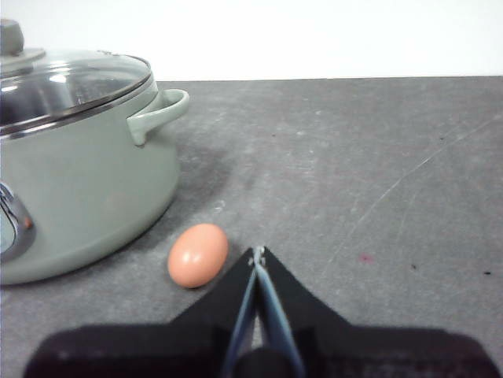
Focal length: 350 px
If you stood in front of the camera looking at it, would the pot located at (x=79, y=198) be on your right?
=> yes
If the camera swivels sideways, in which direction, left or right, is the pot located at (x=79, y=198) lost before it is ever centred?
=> right
